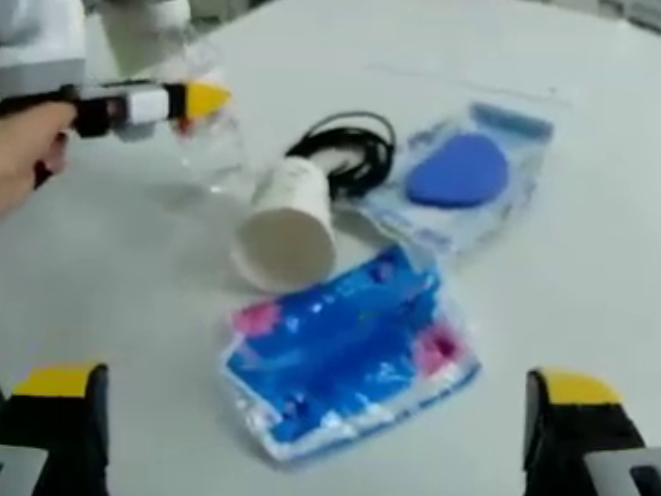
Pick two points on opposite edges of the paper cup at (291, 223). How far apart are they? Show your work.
Physical size ≈ 6.0 cm
Opposite edges: (234, 229), (331, 220)
Size in the image = √((331 - 234)² + (229 - 220)²) = 97 px
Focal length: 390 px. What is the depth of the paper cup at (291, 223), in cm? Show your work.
Distance = focal length · physical size / size in the image = 390 · 6.0 / 97 = 24.1 cm
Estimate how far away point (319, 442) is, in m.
0.177
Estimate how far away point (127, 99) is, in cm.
22.7
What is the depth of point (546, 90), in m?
0.431
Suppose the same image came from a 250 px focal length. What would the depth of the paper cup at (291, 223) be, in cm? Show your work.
Distance = focal length · physical size / size in the image = 250 · 6.0 / 97 = 15.5 cm
